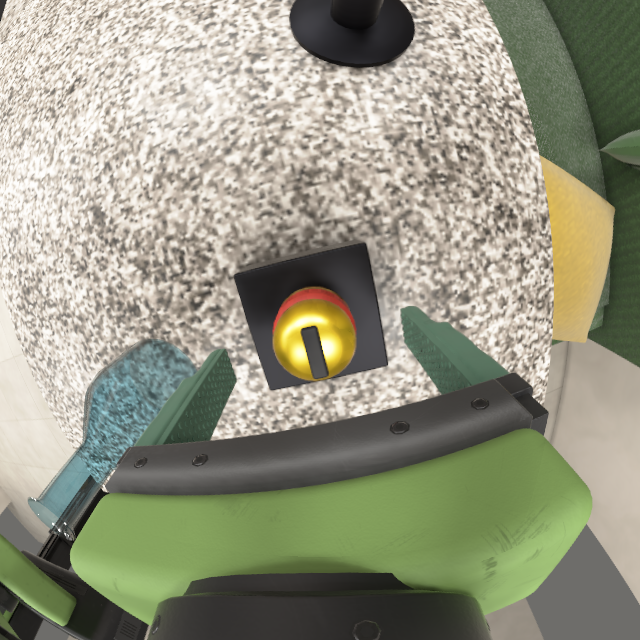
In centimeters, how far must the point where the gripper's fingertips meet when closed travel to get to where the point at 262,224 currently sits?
12.7

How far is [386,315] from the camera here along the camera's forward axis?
27.6cm

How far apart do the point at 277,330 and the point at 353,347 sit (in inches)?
1.85

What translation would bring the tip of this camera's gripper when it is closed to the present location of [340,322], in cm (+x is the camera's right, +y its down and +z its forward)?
(1.5, -1.5, -1.0)

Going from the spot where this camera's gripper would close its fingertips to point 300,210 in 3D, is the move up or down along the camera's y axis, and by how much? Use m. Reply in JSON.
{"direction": "up", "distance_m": 0.110}

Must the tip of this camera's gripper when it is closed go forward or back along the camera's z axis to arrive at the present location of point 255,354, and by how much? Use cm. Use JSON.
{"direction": "forward", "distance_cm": 10.1}

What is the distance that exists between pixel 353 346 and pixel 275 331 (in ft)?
0.16

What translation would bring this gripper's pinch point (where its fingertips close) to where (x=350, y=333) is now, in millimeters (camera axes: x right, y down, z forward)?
(21, -8, -7)

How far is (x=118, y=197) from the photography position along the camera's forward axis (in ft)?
0.77

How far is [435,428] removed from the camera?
61mm

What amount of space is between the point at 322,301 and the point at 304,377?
4.8cm

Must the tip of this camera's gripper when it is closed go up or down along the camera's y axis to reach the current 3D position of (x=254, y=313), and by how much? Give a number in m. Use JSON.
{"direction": "up", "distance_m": 0.021}

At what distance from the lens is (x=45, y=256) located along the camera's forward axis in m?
0.25

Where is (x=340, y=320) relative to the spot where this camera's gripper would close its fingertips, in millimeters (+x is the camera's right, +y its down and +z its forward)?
(15, -16, -10)

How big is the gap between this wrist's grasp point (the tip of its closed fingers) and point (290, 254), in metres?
0.11

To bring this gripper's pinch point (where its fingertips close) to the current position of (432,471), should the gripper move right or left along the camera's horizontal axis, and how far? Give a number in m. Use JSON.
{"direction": "right", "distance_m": 0.024}

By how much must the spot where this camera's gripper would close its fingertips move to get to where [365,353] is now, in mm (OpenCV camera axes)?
(39, 10, 48)

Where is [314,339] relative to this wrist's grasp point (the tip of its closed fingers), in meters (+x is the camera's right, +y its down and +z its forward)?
(0.000, -0.005, -0.015)

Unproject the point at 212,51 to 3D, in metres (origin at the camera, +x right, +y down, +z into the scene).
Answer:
(-0.102, -0.256, 0.193)

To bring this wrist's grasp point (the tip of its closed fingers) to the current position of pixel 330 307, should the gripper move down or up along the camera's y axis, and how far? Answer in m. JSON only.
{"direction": "up", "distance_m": 0.024}
